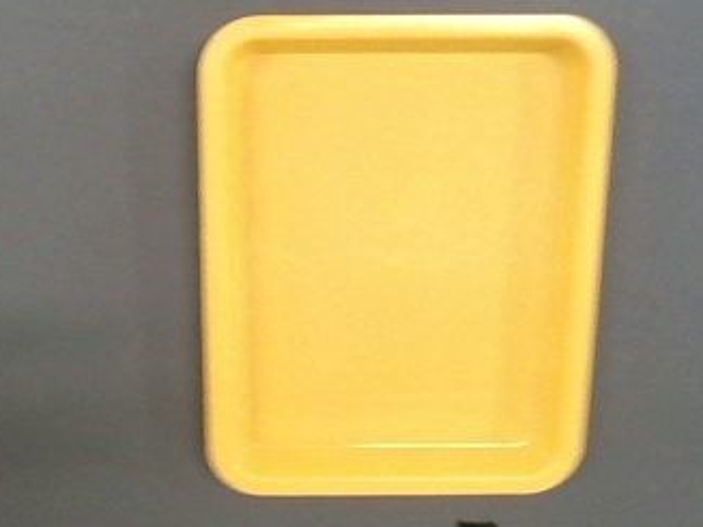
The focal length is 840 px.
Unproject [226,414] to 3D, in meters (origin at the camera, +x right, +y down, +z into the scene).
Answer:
(-0.090, 0.108, 0.590)

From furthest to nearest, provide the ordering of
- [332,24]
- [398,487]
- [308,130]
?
[398,487], [308,130], [332,24]

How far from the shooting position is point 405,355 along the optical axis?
0.614 meters

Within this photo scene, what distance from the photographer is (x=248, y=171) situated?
0.568 meters

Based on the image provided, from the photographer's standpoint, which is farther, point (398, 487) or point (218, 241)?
point (398, 487)

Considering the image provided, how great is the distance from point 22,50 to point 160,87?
3.78 inches

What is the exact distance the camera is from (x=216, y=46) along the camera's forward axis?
1.708ft

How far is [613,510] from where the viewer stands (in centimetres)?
66.4

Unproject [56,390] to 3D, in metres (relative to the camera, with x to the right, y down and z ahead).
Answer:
(-0.218, 0.094, 0.595)

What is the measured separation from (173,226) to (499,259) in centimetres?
23.1

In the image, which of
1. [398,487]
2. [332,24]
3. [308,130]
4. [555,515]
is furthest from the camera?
[555,515]

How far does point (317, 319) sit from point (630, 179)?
0.239m

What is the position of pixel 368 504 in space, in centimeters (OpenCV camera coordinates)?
(1.1, 18.4, 64.2)

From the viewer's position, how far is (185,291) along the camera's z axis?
0.587 meters

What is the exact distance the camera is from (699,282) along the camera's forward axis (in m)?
0.627

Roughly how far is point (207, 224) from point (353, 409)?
7.12 inches

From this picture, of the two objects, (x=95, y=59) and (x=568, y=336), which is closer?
(x=95, y=59)

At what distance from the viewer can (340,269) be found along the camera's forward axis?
0.593m

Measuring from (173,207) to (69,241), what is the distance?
0.256 ft

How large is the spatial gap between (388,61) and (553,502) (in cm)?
35.5

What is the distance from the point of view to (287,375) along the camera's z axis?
0.607 m

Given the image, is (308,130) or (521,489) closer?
(308,130)

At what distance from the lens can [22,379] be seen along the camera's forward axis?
23.24 inches
